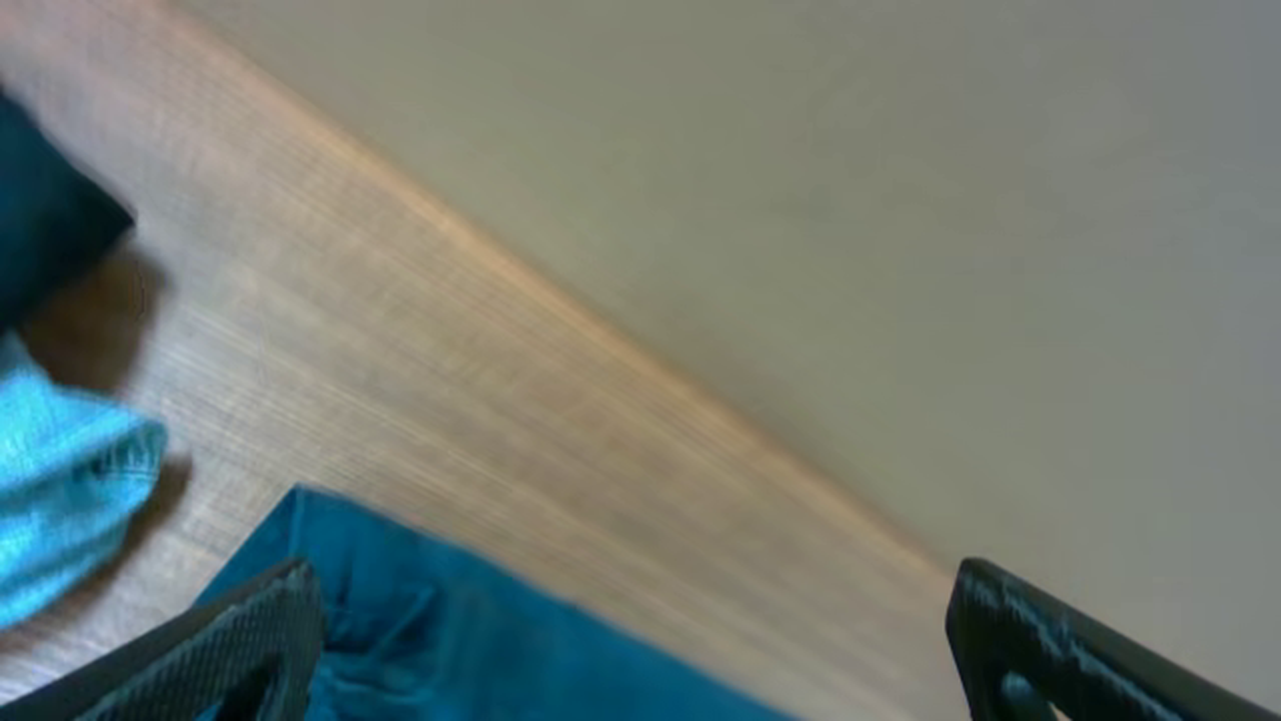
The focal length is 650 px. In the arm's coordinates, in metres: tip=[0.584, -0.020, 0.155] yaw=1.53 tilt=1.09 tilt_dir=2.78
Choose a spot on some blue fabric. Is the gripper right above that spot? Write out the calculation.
Blue fabric: at (455, 643)
Going straight down, the gripper lands at: (381, 678)
Offset right in the picture ≈ 0.023 m
Offset up in the picture ≈ 0.013 m
Picture right, in the arm's axes = (cos(yaw), sin(yaw)) = (cos(1.53), sin(1.53)) = (0.041, 0.999)
Picture up, in the arm's axes = (-sin(yaw), cos(yaw)) = (-0.999, 0.041)
Move = offset right · picture right + offset up · picture up = 0.023 · (0.041, 0.999) + 0.013 · (-0.999, 0.041) = (-0.012, 0.024) m
New position = tip + move = (0.584, -0.020) + (-0.012, 0.024) = (0.572, 0.004) m
Length of the move = √((-0.012)² + 0.024²) = 0.027 m
Lined up (within 0.02 m)? 0.027 ≥ 0.02, so no
